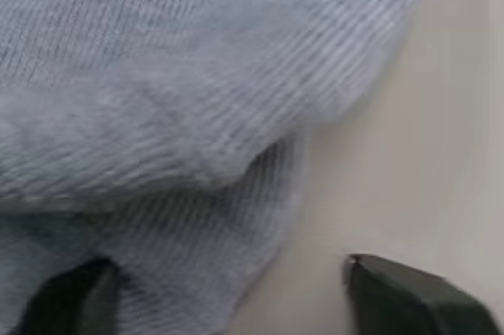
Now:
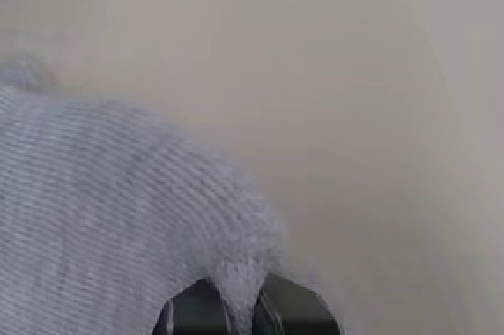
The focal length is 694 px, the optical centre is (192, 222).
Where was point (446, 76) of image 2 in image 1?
out of view
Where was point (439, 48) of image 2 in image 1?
out of view
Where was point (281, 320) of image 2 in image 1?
on the gripper
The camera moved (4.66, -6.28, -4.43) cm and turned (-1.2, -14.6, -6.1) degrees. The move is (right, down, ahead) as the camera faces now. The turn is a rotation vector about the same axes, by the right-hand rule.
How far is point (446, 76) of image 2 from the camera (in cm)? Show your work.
In image 1: out of view, so can't triangulate
Depth ≈ 15.5 cm
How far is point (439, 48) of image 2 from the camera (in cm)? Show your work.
In image 1: out of view, so can't triangulate
Depth ≈ 15.9 cm
